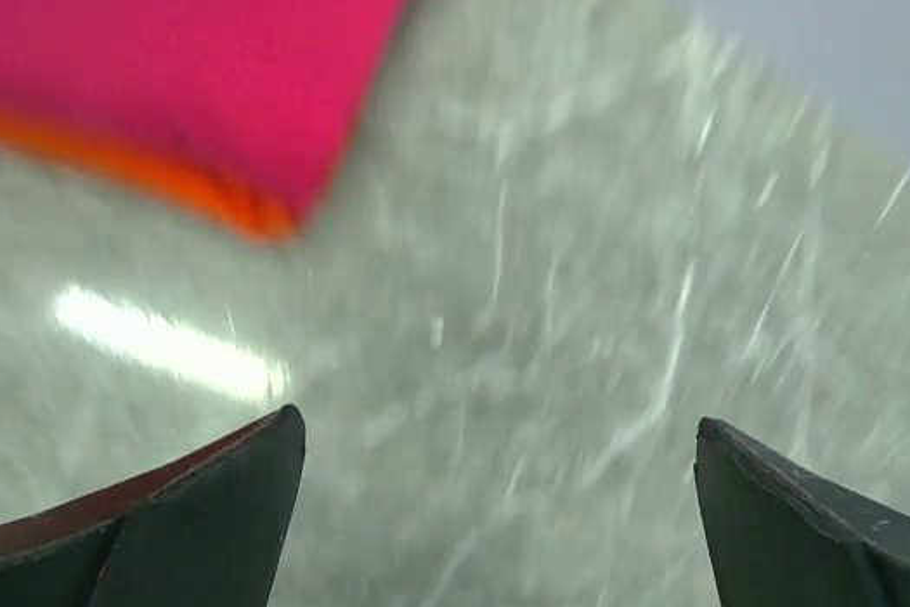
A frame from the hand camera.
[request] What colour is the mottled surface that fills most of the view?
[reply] The surface is a greyish green with paler streaks.
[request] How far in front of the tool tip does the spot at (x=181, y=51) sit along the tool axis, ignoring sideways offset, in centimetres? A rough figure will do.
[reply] 23 cm
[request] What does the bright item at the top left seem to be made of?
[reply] It seems to be made of fabric.
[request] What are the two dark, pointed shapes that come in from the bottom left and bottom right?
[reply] They are the fingers of the gripper.
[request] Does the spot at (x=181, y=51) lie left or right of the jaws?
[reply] left
